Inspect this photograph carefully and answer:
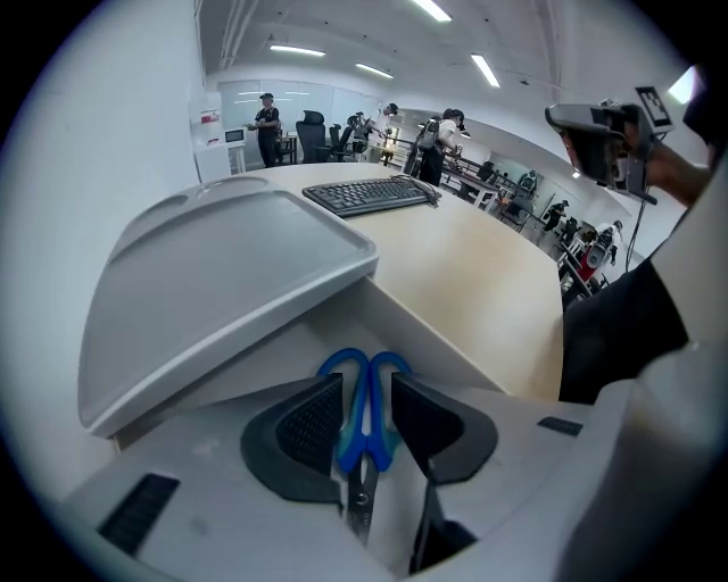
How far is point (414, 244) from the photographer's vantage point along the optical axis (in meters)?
0.27

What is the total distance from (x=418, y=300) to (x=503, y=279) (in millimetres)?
200

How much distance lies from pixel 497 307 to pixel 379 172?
713 mm

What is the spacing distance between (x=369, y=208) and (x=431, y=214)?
6.89 inches

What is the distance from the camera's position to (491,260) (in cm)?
29.7

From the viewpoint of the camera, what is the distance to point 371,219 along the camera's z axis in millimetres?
307

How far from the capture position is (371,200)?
33.2 centimetres

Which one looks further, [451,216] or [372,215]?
[451,216]

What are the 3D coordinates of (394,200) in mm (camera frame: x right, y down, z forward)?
(60, -202, 361)

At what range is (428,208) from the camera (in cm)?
41.8

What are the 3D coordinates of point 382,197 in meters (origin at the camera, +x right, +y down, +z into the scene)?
(0.034, -0.210, 0.360)

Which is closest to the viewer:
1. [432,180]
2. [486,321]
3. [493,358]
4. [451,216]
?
[493,358]

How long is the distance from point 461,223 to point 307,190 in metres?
0.38

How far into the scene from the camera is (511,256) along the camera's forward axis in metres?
0.34

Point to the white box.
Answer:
(423, 332)

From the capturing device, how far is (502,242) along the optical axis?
0.38 m

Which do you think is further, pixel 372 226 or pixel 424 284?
pixel 372 226

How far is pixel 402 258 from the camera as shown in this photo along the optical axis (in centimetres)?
24.0
